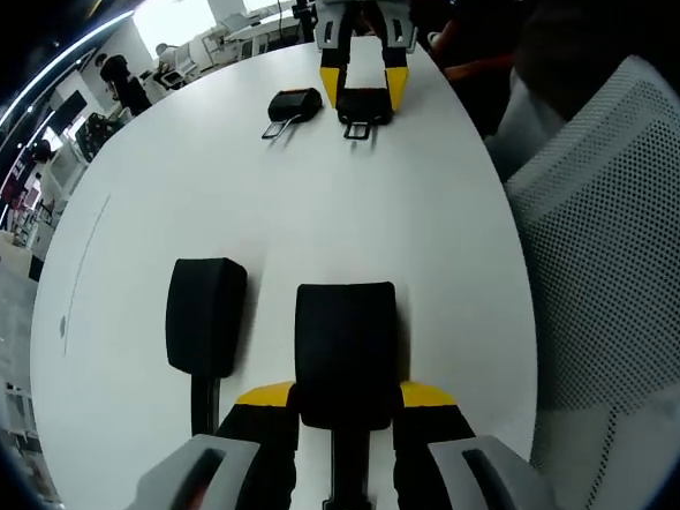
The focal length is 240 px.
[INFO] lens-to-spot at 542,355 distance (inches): 4.8
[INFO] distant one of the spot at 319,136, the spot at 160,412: spot at 319,136
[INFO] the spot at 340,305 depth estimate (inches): 4.3
